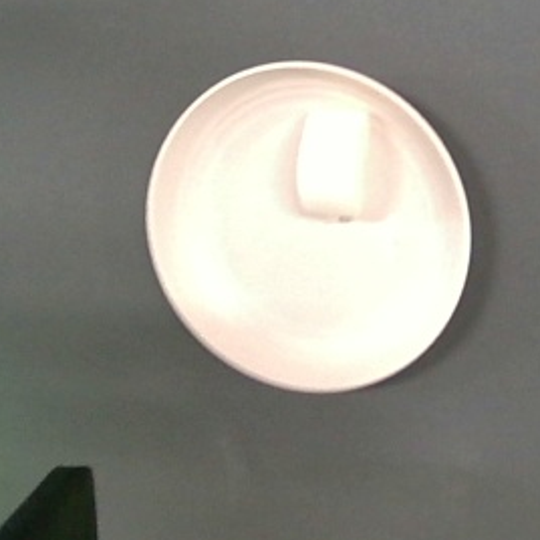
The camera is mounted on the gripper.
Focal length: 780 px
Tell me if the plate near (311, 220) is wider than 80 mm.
Yes.
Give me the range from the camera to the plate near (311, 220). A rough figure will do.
Around 47 cm.
